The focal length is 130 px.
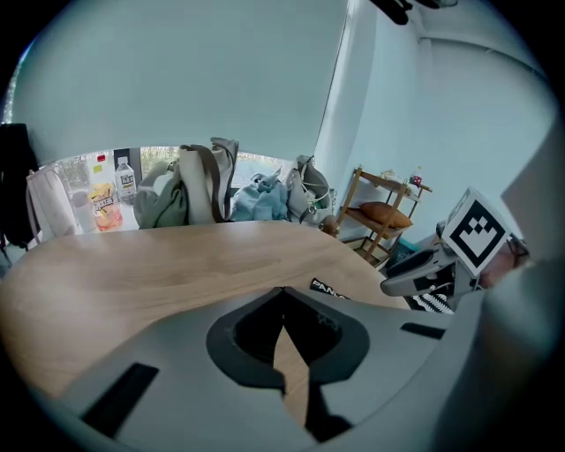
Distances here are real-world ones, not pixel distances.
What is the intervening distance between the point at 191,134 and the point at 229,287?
1.720 feet

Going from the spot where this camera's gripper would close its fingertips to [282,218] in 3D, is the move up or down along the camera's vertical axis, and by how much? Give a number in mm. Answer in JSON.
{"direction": "up", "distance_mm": 73}

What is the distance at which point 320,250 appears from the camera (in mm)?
322

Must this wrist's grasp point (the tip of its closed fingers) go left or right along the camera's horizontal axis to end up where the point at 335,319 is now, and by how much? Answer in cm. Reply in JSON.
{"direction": "right", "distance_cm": 2.0}

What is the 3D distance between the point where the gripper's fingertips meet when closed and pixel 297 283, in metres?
0.124

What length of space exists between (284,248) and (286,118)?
57.7 cm

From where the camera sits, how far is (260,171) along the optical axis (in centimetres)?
59.9

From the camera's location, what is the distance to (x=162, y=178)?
276 mm

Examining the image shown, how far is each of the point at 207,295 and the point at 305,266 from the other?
0.183m

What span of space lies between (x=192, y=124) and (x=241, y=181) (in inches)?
12.15

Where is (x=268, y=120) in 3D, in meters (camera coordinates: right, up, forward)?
(-0.052, 0.441, 0.489)

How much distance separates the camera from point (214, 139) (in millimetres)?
402

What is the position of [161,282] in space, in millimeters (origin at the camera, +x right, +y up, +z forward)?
(-181, -91, 154)

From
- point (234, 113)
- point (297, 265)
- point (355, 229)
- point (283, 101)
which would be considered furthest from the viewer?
point (355, 229)

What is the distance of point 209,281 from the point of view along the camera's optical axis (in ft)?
0.610

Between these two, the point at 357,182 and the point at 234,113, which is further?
the point at 357,182

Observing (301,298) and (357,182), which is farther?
(357,182)

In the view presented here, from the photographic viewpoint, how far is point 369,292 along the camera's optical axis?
0.743 ft

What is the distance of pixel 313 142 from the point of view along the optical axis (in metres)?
0.652

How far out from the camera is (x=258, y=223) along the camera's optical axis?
1.209 feet

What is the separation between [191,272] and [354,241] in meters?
1.153

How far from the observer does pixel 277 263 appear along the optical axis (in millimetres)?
254

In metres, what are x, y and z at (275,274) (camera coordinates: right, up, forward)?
(-0.009, -0.092, 0.229)

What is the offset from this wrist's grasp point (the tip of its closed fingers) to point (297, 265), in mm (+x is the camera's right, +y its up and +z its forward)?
(24, -31, 152)

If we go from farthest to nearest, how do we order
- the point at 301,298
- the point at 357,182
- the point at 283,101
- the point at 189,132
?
1. the point at 357,182
2. the point at 283,101
3. the point at 189,132
4. the point at 301,298

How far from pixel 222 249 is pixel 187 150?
248mm

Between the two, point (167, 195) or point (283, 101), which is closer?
point (167, 195)
